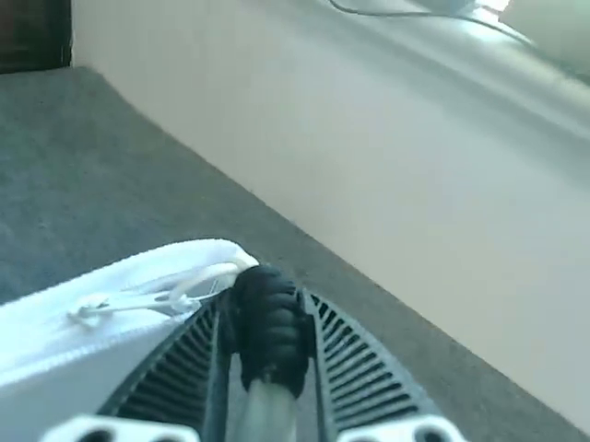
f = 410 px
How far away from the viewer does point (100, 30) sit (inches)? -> 22.4 inches
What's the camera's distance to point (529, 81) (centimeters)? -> 33.6 centimeters
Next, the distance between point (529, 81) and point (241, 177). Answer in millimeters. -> 335 millimeters
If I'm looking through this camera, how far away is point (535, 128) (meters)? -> 0.353 meters
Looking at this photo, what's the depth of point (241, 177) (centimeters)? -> 53.4 centimeters
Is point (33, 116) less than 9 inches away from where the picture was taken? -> no
